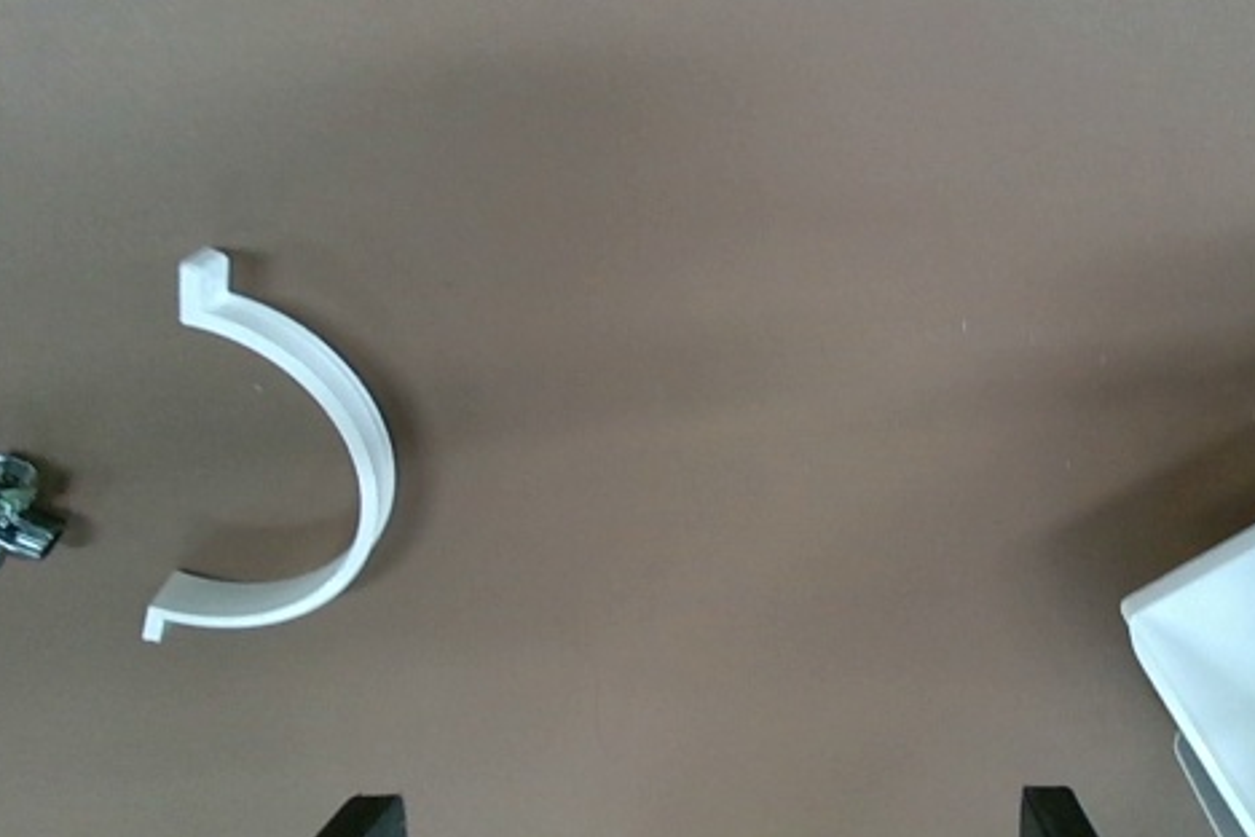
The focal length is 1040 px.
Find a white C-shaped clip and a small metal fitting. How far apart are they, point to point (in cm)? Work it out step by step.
White C-shaped clip: at (376, 476), depth ≈ 45.1 cm
Small metal fitting: at (4, 519), depth ≈ 45.6 cm
Offset across the image ≈ 17.0 cm
Depth offset = 45.6 - 45.1 = 0.5 cm
Straight-line distance = √(offset across the image² + depth offset²) = √(17.0² + 0.5²) = 17.0 cm
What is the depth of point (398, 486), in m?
0.473
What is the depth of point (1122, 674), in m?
0.526
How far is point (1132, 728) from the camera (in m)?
0.542
